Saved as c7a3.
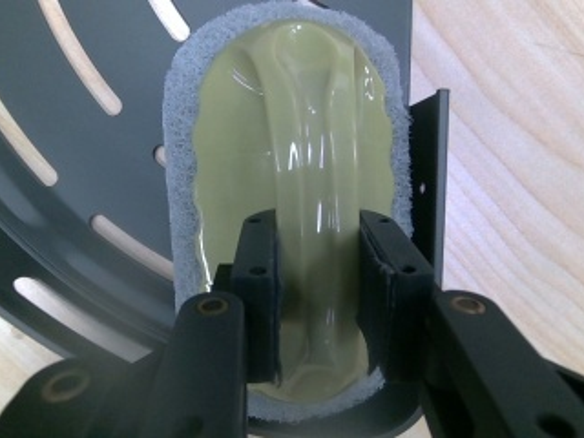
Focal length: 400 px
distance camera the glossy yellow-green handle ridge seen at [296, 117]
0.093 m

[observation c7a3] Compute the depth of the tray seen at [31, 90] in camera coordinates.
0.159 m

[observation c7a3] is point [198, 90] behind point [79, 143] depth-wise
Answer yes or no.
no

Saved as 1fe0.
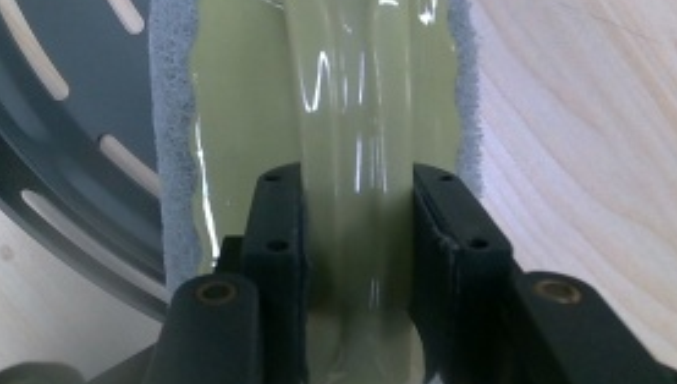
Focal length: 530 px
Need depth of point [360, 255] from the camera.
0.095 m

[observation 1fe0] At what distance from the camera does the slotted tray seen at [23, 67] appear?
0.204 m

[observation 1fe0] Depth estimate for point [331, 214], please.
0.094 m

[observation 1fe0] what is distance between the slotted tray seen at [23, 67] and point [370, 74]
0.174 m

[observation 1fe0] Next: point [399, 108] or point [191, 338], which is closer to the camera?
point [191, 338]

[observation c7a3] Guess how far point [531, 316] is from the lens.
0.178 m

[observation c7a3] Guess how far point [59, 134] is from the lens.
0.161 m

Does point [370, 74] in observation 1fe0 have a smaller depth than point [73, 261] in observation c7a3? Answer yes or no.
yes

